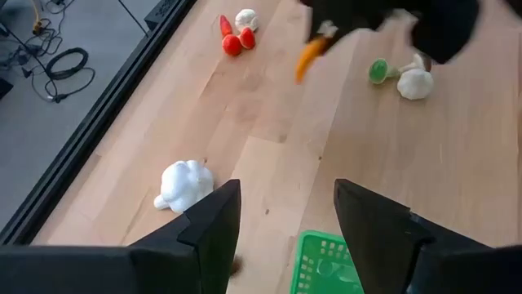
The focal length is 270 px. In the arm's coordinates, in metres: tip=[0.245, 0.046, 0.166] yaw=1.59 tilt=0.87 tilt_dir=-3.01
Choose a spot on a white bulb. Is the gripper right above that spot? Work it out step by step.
White bulb: pixel (183, 184)
Spot straight below the gripper: (297, 245)
Gap right in the image ≈ -0.109 m
Gap up in the image ≈ 0.063 m
Image right, in the arm's axes = (cos(yaw), sin(yaw)) = (cos(1.59), sin(1.59)) = (-0.019, 1.000)
Image up, in the arm's axes = (-sin(yaw), cos(yaw)) = (-1.000, -0.019)
Move = gap right × image right + gap up × image up = -0.109 × (-0.019, 1.000) + 0.063 × (-1.000, -0.019) = (-0.061, -0.110) m
New position = tip + move = (0.245, 0.046) + (-0.061, -0.110) = (0.184, -0.064) m
Distance to move = √((-0.061)² + (-0.110)²) = 0.126 m
Lined up (within 0.02 m)? 0.126 ≥ 0.02, so no
